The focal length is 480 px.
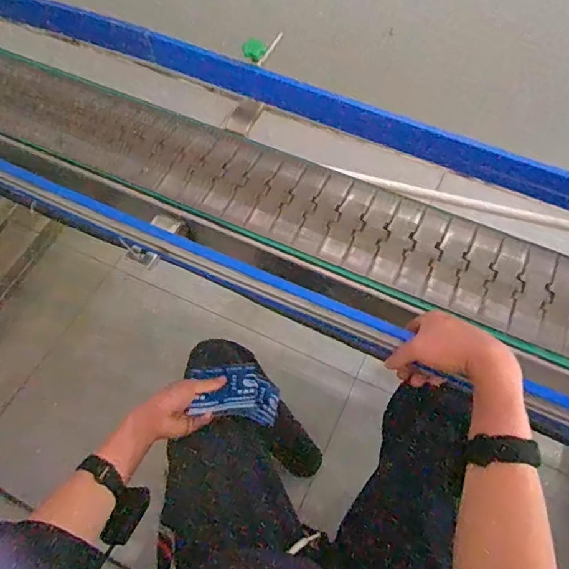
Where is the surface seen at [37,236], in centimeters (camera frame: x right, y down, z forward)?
(-77.1, -15.1, 148.7)

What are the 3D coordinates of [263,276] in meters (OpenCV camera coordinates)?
(-0.030, -0.012, 0.685)

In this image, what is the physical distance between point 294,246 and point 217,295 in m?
0.811

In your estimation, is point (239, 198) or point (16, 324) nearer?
point (239, 198)

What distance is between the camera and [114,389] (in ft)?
4.647

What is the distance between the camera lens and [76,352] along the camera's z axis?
1.447m

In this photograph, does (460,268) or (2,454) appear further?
(2,454)

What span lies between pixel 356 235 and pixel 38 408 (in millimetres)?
1163

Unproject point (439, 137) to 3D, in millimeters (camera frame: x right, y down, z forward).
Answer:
(266, -251, 815)

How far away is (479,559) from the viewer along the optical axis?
1.311 ft

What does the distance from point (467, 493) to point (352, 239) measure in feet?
1.200

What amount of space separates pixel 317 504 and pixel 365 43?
1.340m

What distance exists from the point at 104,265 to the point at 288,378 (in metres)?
0.685

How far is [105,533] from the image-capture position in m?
0.578

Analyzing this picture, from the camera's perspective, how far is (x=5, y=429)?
1352mm

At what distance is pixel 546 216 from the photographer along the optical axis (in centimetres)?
73.1

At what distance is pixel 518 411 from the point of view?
1.447 feet

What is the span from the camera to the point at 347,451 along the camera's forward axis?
1.247 m

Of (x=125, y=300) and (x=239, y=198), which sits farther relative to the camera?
(x=125, y=300)

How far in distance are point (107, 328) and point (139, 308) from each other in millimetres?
112

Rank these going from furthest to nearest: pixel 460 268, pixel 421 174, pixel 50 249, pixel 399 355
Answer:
pixel 50 249 > pixel 421 174 > pixel 460 268 > pixel 399 355

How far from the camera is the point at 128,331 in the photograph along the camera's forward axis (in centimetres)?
146.7

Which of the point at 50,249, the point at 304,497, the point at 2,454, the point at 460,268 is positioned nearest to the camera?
the point at 460,268
